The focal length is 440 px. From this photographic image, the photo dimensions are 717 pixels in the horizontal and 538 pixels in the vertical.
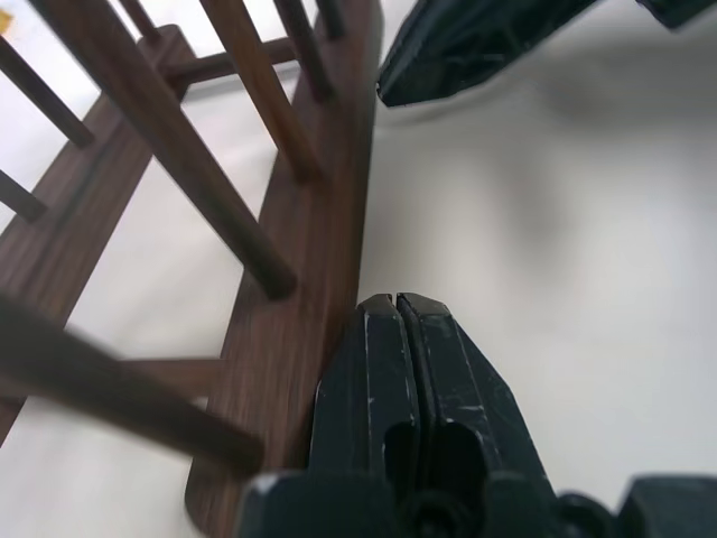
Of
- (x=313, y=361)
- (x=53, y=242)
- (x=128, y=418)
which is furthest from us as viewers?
(x=53, y=242)

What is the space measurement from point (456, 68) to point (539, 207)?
4.8cm

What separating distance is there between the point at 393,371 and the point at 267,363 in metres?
0.031

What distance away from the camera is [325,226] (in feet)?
0.353

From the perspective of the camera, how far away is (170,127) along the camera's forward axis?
0.068 m

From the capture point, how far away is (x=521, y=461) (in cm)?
5.9

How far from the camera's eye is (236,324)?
96 millimetres

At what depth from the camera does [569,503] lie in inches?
2.13

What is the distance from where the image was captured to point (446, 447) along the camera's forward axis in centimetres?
6.3

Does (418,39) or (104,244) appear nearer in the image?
(418,39)

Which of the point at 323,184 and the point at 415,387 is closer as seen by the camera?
the point at 415,387

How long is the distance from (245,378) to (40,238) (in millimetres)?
124

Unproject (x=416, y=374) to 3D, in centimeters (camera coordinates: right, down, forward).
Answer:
(0.9, 1.6, 7.0)

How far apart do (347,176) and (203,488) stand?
78mm

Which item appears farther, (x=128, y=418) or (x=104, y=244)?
(x=104, y=244)

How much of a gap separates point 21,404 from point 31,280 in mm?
42

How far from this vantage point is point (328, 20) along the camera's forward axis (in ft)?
0.486

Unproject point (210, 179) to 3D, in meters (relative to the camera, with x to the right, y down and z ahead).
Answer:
(-0.025, -0.015, 0.074)

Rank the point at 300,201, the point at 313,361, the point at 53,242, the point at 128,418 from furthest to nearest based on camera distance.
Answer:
the point at 53,242 → the point at 300,201 → the point at 313,361 → the point at 128,418

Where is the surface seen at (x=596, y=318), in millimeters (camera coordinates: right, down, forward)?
(57, 12, 106)

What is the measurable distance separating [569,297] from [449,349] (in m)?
0.054

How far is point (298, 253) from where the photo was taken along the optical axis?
4.14 inches

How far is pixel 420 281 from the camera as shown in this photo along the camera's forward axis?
12.4 centimetres
